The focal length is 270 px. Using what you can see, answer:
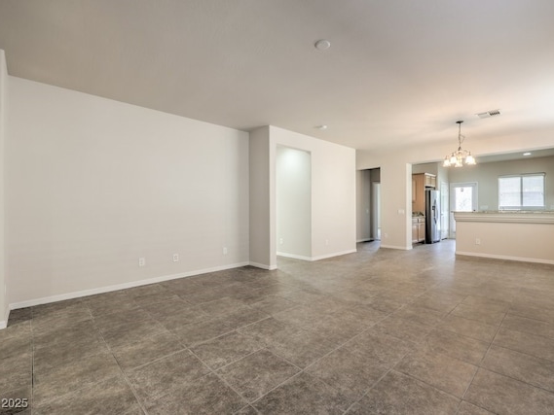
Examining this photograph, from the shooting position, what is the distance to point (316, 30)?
240 cm

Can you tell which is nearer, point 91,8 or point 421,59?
point 91,8

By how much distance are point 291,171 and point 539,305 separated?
4787mm

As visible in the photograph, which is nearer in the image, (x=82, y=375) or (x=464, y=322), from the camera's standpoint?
(x=82, y=375)

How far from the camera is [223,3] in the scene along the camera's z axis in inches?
83.2

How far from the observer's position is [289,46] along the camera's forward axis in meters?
2.65

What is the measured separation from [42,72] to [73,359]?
317cm

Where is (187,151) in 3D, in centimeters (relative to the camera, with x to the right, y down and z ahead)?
(-157, -100, 489)

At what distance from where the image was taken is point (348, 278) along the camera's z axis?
4.62 meters

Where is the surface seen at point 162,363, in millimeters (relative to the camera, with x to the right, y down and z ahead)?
(-907, 1236, 2201)

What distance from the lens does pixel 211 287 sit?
167 inches

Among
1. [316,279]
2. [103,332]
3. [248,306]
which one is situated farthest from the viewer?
[316,279]

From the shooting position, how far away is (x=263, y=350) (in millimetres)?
2360

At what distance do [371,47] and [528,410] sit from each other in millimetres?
3016

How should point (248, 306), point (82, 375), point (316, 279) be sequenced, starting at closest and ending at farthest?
point (82, 375), point (248, 306), point (316, 279)

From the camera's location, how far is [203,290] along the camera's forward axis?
4091 mm

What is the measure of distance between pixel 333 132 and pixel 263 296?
3689 millimetres

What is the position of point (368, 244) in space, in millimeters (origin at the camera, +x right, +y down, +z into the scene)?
(2894, 1163, 8538)

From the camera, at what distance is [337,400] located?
5.64 ft

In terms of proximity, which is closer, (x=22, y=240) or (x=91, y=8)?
(x=91, y=8)

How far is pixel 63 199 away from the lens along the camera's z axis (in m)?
3.71

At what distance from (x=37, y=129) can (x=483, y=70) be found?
543cm

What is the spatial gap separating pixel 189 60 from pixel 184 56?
82 millimetres
